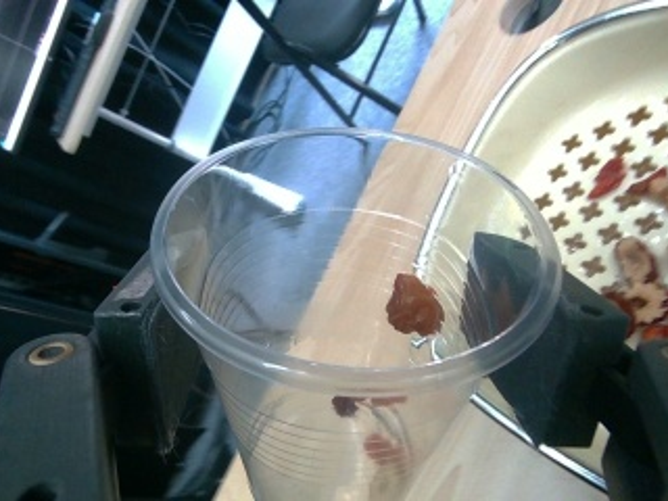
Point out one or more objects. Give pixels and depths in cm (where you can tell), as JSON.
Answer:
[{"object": "pale strainer bowl", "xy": [522, 92], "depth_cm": 18.2}, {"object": "clear plastic cup", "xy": [345, 303]}]

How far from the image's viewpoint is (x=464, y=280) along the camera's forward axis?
11.1 cm

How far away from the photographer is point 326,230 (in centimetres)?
13.5

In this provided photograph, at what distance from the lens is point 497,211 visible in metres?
0.098

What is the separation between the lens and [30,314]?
105.4cm

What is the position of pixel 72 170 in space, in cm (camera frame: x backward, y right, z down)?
(-167.0, -101.3, -31.1)

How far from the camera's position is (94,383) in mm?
60

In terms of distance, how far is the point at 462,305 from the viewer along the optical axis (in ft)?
0.369

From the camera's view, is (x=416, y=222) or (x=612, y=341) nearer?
(x=612, y=341)

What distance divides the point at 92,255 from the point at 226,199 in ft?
4.342

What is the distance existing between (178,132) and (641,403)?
1731 mm

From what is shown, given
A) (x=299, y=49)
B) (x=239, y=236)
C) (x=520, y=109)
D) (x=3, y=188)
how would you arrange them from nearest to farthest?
1. (x=239, y=236)
2. (x=520, y=109)
3. (x=299, y=49)
4. (x=3, y=188)

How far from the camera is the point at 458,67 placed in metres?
0.391

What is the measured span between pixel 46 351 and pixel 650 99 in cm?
19.9

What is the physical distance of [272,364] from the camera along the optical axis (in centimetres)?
6.2

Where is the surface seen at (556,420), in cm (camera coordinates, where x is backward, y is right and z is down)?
(-8.0, 3.8, 2.9)

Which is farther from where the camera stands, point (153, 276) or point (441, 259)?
point (441, 259)

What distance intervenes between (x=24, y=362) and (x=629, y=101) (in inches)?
7.94
